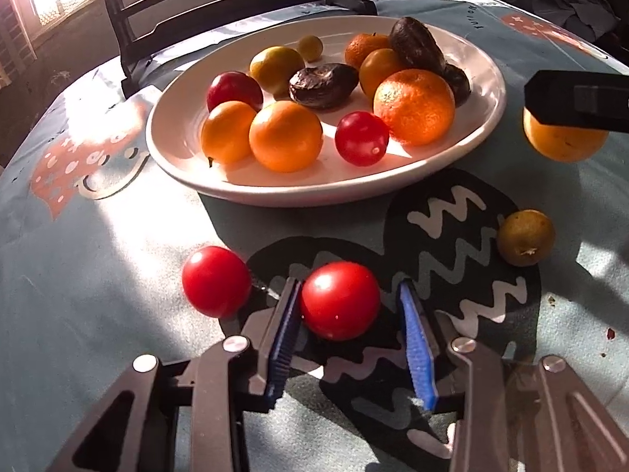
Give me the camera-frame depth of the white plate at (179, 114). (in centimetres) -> 20.1 centimetres.
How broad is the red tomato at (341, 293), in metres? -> 0.028 metres.
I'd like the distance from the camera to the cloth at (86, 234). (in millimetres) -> 155 millimetres.
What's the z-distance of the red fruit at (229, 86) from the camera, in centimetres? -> 18.0 centimetres.
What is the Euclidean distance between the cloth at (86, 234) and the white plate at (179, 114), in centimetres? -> 11.3 centimetres.
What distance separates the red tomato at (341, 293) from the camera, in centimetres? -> 10.2 centimetres.
